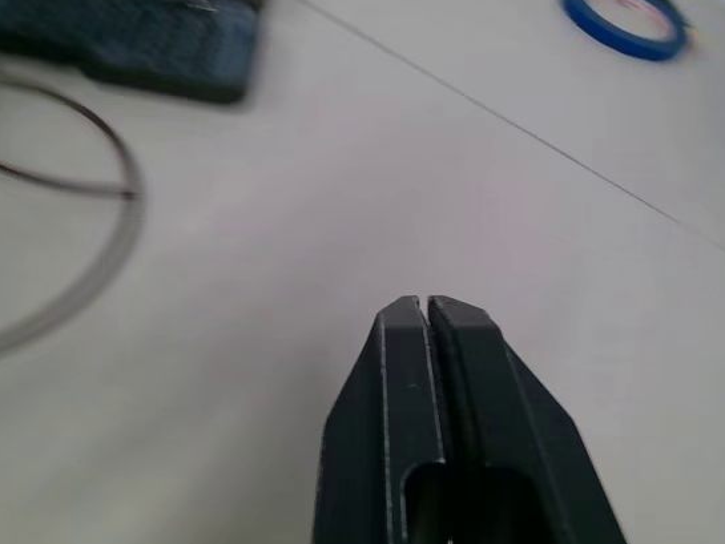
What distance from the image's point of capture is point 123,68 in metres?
0.238

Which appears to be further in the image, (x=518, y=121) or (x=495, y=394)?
(x=518, y=121)

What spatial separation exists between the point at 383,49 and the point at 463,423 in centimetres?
31.1

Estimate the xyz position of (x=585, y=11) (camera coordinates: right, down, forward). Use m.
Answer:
(0.172, -0.200, 0.408)

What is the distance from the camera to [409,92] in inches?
12.26

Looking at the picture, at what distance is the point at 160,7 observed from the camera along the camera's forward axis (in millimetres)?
267

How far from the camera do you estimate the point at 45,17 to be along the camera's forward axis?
243 mm

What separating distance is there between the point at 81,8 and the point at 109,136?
73mm

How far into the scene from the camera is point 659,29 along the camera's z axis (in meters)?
0.435

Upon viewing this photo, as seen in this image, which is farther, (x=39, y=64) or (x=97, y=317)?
(x=39, y=64)

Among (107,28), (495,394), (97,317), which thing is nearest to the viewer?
(495,394)

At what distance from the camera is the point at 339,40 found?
1.058ft

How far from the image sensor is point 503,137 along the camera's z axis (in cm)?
31.1

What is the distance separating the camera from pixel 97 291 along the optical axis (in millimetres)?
186

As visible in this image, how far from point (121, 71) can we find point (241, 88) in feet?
0.177

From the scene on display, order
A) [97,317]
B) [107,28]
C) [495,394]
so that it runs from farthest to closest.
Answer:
[107,28]
[97,317]
[495,394]

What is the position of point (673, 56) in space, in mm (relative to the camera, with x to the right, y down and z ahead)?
(255, -176, 435)

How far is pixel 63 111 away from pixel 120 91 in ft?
0.097

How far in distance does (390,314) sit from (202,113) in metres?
0.212

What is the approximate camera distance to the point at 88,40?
0.792ft

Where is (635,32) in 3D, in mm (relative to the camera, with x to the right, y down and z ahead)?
(220, -193, 429)

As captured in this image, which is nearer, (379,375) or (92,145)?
(379,375)

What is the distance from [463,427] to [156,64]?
9.50 inches
